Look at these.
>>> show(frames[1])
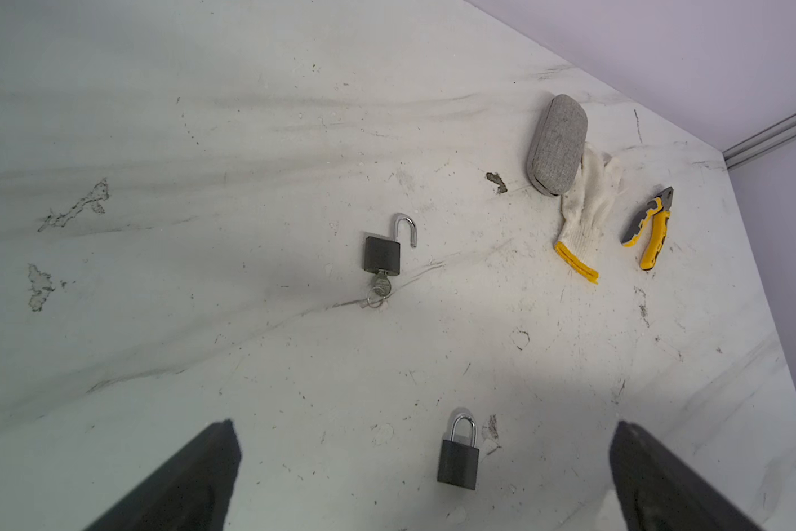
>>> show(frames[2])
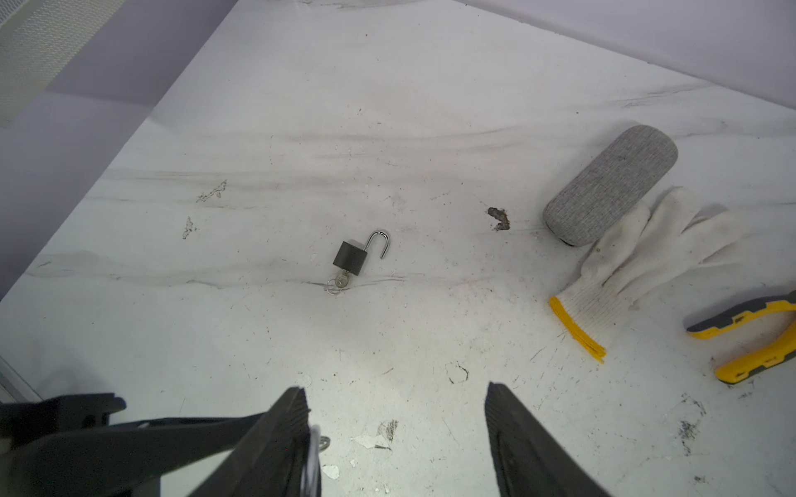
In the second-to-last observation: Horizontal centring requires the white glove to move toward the left.
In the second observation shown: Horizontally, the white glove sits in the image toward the right.
